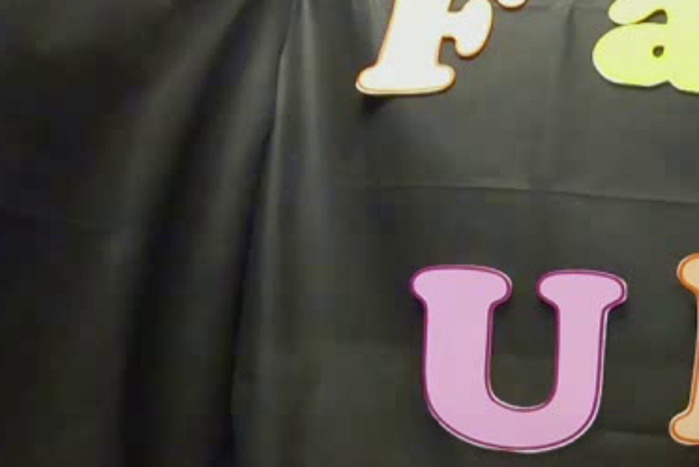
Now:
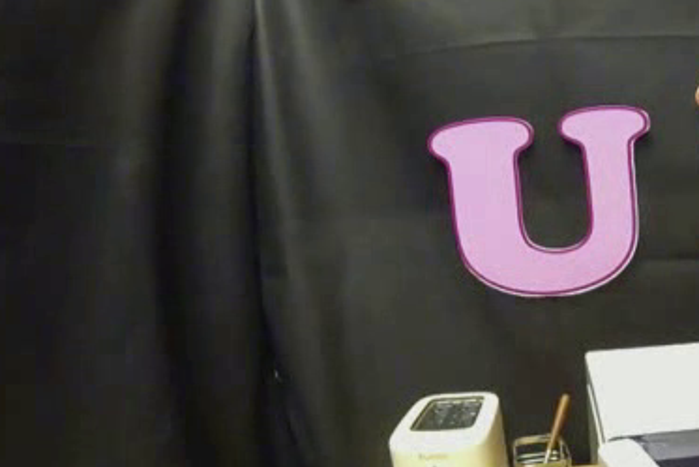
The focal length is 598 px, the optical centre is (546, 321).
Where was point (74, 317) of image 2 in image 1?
[41, 386]
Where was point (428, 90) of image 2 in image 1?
[420, 227]
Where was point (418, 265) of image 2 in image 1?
[386, 394]
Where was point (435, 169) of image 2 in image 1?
[414, 308]
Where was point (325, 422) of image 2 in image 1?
out of view
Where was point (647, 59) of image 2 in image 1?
[637, 223]
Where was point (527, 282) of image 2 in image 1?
[485, 434]
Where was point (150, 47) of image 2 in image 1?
[165, 137]
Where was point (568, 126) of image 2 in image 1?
[547, 286]
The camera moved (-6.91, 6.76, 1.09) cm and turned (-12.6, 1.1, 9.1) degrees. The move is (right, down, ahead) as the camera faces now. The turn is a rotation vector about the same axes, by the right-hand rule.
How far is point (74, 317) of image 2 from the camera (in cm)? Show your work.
Same point in image 1: (41, 386)
Lens distortion: too large to triangulate
Depth by eye ~ 48.2 cm
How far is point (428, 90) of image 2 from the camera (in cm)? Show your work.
Same point in image 1: (420, 227)
Lens distortion: too large to triangulate
Depth by eye ~ 79.6 cm
